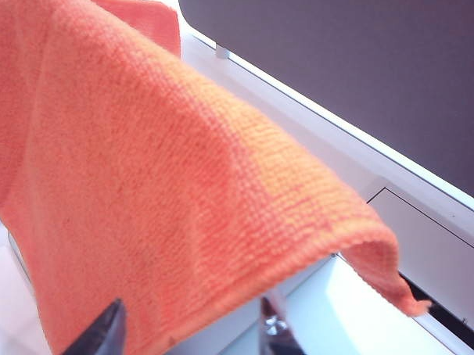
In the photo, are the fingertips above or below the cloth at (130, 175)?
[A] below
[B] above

[A] below

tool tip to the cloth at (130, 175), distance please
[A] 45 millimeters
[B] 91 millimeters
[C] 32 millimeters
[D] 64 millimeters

[D] 64 millimeters

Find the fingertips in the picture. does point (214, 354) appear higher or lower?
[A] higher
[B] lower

[B] lower

